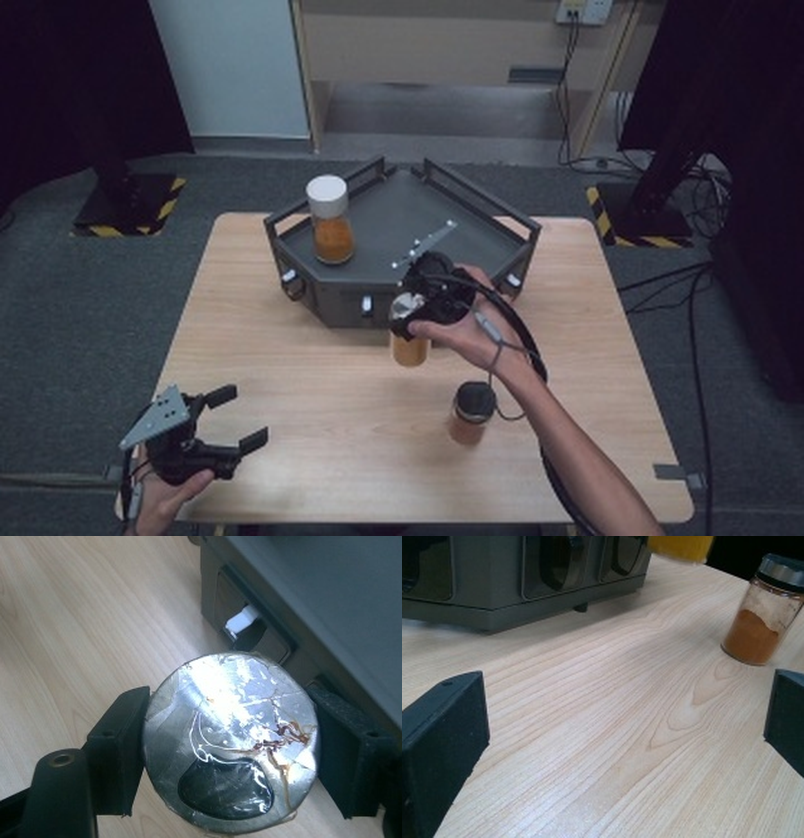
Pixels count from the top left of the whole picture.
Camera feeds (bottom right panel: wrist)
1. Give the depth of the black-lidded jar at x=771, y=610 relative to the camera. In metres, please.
Estimated at 0.317m.
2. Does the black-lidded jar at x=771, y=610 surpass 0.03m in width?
yes
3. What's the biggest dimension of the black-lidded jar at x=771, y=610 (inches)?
That's around 4.5in.
